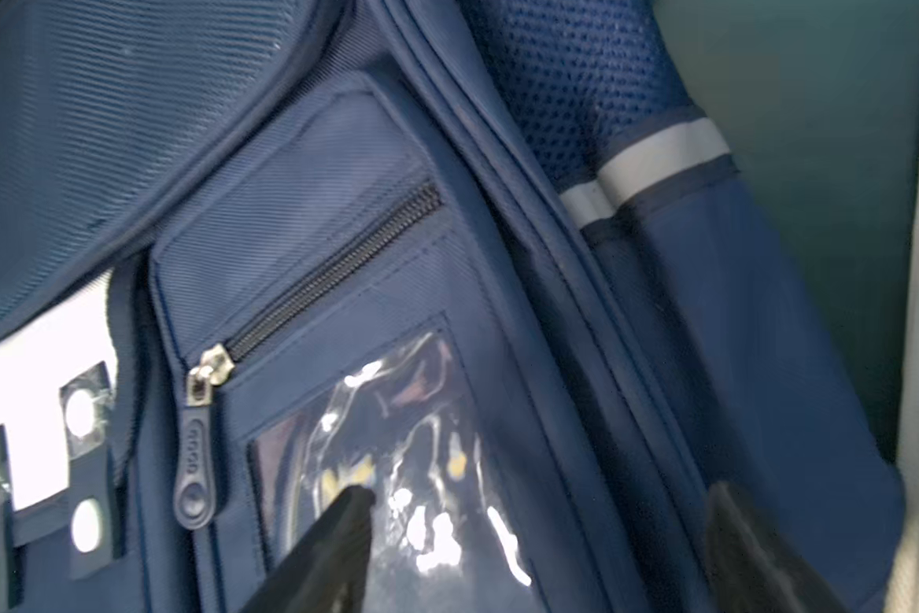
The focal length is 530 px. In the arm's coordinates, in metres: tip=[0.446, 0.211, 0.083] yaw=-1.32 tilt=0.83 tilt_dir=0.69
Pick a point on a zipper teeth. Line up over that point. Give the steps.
Zipper teeth: at (420, 204)
Where the gripper would land: (579, 525)
Offset right in the image ≈ -0.031 m
Offset up in the image ≈ 0.063 m
Image right, in the arm's axes = (cos(yaw), sin(yaw)) = (cos(-1.32), sin(-1.32)) = (0.248, -0.969)
Image up, in the arm's axes = (-sin(yaw), cos(yaw)) = (0.969, 0.248)
Move = offset right * image right + offset up * image up = -0.031 * (0.248, -0.969) + 0.063 * (0.969, 0.248) = (0.053, 0.046) m
Goal = tip + move = (0.446, 0.211) + (0.053, 0.046) = (0.499, 0.257) m
Length of the move = sqrt(0.053^2 + 0.046^2) = 0.070 m
Lined up already (within 0.02 m)? 0.070 >= 0.02, so no
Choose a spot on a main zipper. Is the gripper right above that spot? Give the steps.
Main zipper: at (194, 500)
Where the gripper would land: (579, 525)
Offset right in the image ≈ -0.106 m
Offset up in the image ≈ -0.003 m
Image right, in the arm's axes = (cos(yaw), sin(yaw)) = (cos(-1.32), sin(-1.32)) = (0.248, -0.969)
Image up, in the arm's axes = (-sin(yaw), cos(yaw)) = (0.969, 0.248)
Move = offset right * image right + offset up * image up = -0.106 * (0.248, -0.969) + (-0.003) * (0.969, 0.248) = (-0.029, 0.102) m
Goal = tip + move = (0.446, 0.211) + (-0.029, 0.102) = (0.417, 0.313) m
Length of the move = sqrt((-0.029)^2 + 0.102^2) = 0.106 m
Lined up (within 0.02 m)? 0.106 >= 0.02, so no
